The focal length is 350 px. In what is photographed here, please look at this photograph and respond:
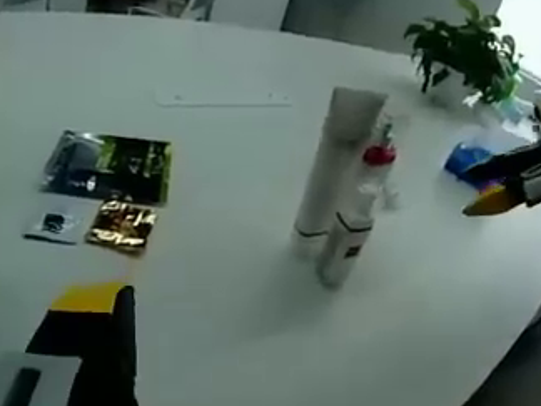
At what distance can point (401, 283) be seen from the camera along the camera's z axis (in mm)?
371

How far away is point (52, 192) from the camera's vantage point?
0.345 metres

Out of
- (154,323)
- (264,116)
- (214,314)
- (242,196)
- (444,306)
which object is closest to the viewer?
(154,323)

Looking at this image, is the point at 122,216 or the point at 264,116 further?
the point at 264,116

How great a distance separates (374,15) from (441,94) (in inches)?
92.01

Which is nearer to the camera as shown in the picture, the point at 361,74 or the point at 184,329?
the point at 184,329

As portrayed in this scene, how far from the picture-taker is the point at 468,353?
302mm

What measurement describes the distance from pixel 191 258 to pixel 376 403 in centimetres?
21.3

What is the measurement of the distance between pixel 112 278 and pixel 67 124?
0.270 metres

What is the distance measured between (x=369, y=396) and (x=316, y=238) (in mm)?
169

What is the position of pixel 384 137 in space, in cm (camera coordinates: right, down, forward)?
(10.6, -6.0, 31.4)

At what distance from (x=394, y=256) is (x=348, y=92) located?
22.8 centimetres

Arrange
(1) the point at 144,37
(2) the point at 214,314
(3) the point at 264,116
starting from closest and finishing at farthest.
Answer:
1. (2) the point at 214,314
2. (3) the point at 264,116
3. (1) the point at 144,37

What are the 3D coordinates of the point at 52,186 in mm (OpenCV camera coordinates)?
(-253, -4, 351)

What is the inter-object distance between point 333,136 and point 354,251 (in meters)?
0.110

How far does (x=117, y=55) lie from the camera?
0.671 m

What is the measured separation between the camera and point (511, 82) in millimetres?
918

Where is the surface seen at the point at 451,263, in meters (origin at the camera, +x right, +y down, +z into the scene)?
(0.228, 0.087, 0.412)

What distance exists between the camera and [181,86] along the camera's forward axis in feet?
2.074

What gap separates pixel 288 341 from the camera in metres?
0.294

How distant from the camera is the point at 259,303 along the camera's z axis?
0.320 meters

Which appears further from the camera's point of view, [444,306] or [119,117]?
[119,117]

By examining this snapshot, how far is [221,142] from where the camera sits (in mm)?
517
